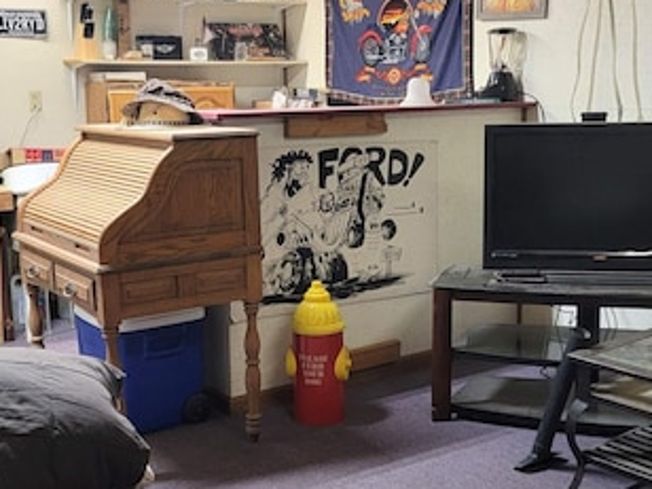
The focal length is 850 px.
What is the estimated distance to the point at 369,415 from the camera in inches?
138

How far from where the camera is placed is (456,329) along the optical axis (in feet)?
13.6

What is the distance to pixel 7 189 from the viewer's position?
14.7 ft

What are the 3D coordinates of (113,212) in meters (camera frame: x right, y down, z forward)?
(-0.74, -0.11, 2.94)

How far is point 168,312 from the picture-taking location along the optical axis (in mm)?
3074

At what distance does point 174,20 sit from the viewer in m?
5.58

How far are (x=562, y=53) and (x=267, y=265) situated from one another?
6.04ft

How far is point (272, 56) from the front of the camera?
19.5 feet

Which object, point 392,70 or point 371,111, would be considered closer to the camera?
point 371,111

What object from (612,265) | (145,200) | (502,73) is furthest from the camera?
(502,73)

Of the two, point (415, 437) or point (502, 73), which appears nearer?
point (415, 437)

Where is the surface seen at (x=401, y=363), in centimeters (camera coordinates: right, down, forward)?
(36, 56, 404)

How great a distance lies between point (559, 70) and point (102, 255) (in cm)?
249

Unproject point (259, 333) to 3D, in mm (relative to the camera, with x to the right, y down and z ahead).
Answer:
(-272, 361, 3492)

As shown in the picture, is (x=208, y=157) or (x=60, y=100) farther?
(x=60, y=100)

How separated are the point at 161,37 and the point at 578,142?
10.2 ft

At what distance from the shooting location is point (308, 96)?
217 inches

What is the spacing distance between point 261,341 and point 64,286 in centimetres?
86

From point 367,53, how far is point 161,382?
2789mm

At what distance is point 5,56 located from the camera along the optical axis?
497cm

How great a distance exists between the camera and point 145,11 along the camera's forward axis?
17.9 ft

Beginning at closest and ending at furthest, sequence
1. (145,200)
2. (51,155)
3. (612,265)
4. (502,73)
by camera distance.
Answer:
(145,200) < (612,265) < (502,73) < (51,155)

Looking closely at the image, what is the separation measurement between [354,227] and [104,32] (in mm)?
2453
